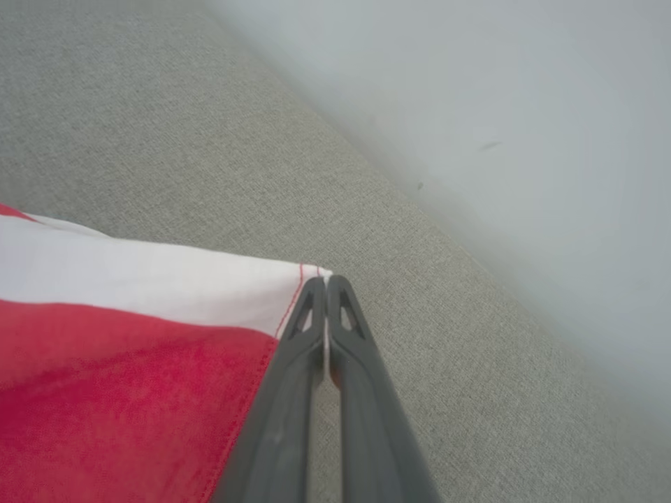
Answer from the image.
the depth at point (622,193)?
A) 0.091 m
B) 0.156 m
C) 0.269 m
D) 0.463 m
C
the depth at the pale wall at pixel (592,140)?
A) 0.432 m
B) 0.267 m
B
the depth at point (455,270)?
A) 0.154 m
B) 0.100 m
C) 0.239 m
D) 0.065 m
C
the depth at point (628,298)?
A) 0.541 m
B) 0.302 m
B
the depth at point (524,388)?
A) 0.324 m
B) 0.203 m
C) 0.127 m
B
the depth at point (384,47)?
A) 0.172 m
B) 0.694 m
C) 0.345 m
C
